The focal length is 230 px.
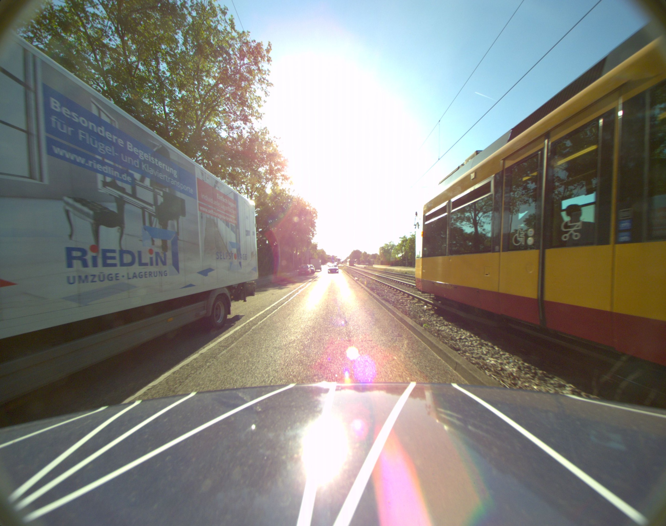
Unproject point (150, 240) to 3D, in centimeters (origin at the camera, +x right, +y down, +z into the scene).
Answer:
(-285, -40, 363)

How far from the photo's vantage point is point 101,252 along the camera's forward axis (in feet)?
9.36

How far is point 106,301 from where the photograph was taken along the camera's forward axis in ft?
9.47

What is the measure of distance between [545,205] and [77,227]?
5.48 metres

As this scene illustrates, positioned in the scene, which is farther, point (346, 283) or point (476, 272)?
point (346, 283)

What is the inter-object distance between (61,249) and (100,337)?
5.57ft

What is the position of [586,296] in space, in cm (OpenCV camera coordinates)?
(264, 32, 245)

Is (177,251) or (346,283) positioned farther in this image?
(346,283)

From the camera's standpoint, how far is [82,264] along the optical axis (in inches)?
103

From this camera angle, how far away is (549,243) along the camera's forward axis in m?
2.91

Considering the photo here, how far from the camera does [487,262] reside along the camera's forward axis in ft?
13.3

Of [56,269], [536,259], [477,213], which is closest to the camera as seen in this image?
[56,269]

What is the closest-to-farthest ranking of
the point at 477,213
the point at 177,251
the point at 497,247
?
the point at 497,247 < the point at 177,251 < the point at 477,213

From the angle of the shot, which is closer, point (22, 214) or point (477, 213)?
point (22, 214)

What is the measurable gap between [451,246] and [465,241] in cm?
29

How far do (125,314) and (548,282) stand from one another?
5.46 meters

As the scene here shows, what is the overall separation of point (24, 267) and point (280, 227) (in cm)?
3924

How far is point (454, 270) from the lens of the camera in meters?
5.17

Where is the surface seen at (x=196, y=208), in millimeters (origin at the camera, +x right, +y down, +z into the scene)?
(-2872, -1183, 4863)

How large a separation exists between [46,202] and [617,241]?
18.2ft

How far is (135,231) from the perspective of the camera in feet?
10.9

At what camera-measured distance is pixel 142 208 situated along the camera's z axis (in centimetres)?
350

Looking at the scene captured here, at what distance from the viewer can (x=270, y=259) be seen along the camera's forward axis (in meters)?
34.3
